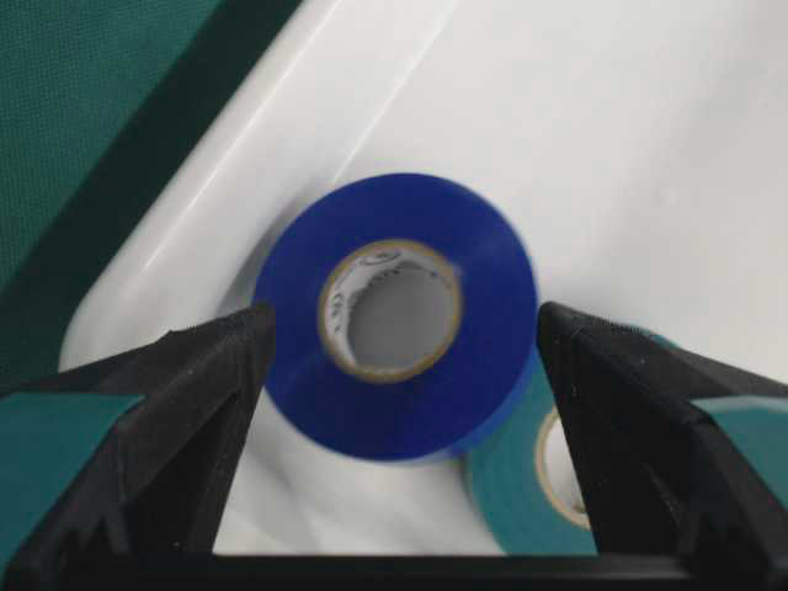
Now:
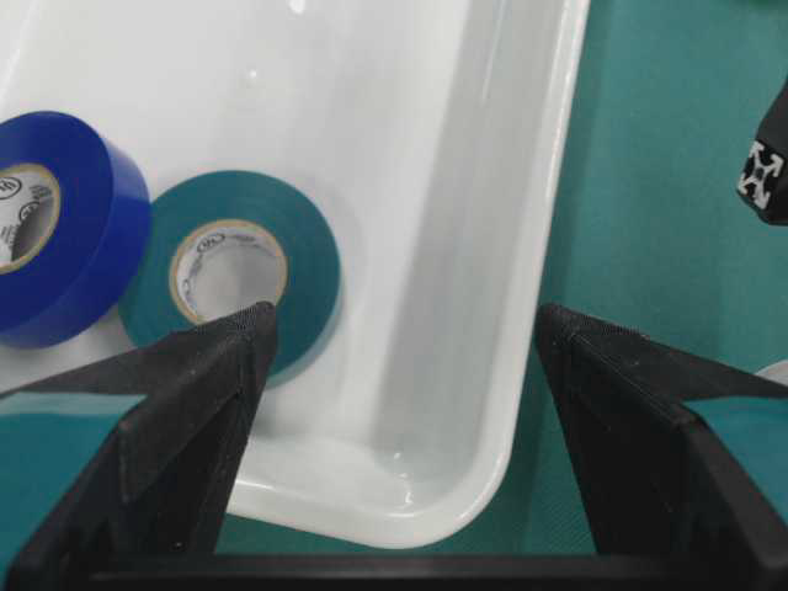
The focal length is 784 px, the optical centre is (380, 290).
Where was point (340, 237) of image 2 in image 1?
hidden
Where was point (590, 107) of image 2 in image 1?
out of view
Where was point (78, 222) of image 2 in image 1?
[480, 359]
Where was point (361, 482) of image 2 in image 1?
out of view
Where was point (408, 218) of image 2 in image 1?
out of view
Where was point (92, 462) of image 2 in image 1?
on the gripper
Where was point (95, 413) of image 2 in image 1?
on the gripper
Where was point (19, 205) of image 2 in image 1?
[378, 270]
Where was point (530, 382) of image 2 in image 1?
out of view
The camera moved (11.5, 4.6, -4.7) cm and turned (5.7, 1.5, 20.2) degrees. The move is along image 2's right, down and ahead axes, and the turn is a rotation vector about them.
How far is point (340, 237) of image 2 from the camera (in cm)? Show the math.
Same point in image 1: hidden, so can't triangulate
Estimated depth ≈ 26.6 cm
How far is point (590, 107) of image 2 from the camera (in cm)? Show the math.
Same point in image 1: out of view, so can't triangulate
Estimated depth ≈ 28.1 cm
